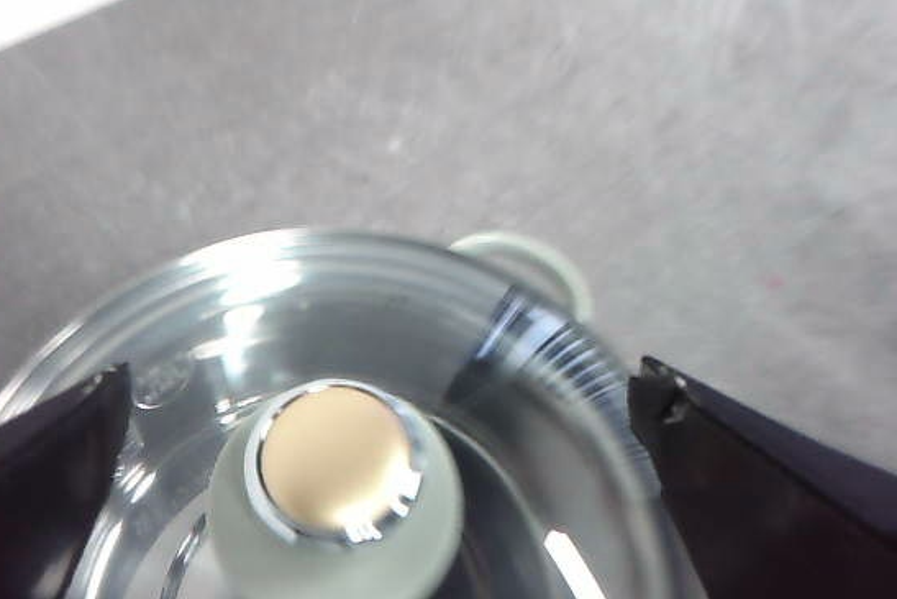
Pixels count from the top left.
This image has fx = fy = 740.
How far apart are the jaw tips and the knob in mm?
about 69 millimeters

